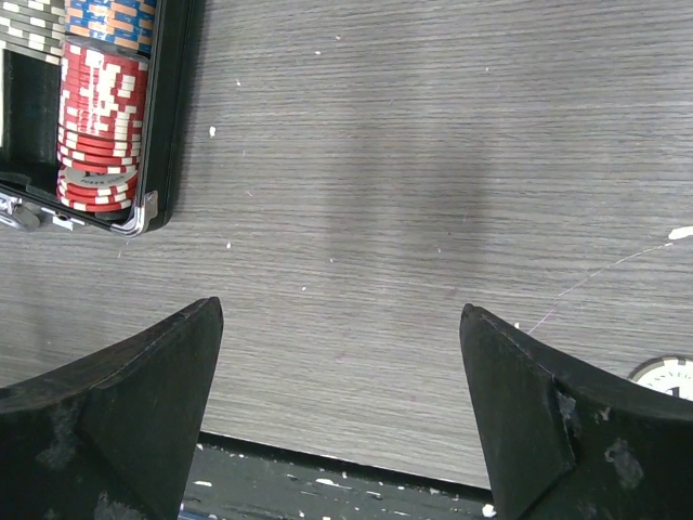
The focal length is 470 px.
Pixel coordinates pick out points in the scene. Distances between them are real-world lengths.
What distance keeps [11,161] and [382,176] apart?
0.682 feet

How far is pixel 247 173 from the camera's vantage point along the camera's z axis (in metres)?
0.250

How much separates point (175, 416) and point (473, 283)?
159 mm

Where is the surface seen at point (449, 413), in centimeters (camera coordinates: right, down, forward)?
(5.6, 8.3, 25.2)

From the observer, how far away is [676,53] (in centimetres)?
18.3

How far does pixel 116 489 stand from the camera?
84 mm

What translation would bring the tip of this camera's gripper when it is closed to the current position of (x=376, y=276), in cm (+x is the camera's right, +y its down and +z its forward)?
(1.8, -0.9, 9.5)

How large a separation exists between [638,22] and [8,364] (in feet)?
1.437

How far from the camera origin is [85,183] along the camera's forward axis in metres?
0.231

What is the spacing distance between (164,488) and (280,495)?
0.719 feet

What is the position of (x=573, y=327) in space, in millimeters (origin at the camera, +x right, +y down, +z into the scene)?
(108, 32, 222)

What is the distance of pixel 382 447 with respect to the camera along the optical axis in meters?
0.270

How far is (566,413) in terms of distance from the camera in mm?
77

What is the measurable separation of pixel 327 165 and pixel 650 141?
0.468 feet

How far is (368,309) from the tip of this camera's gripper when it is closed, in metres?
0.102

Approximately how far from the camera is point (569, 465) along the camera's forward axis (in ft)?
0.251

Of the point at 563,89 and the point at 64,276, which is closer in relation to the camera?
the point at 563,89

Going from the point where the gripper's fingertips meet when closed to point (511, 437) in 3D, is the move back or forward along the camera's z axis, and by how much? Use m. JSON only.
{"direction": "back", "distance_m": 0.047}

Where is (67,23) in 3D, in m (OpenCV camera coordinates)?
(-0.122, -0.104, 0.204)

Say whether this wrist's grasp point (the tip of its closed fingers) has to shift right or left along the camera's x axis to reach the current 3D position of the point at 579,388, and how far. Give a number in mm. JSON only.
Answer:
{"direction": "right", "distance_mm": 43}

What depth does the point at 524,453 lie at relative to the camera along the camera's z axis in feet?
0.312

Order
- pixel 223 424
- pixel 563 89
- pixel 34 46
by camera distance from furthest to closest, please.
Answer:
pixel 223 424 → pixel 34 46 → pixel 563 89

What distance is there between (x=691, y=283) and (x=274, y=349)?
0.689ft

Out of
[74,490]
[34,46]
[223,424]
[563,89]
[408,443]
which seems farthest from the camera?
[223,424]

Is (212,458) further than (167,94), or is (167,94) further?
(212,458)

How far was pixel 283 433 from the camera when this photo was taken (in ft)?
0.945

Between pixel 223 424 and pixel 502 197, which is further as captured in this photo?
pixel 223 424
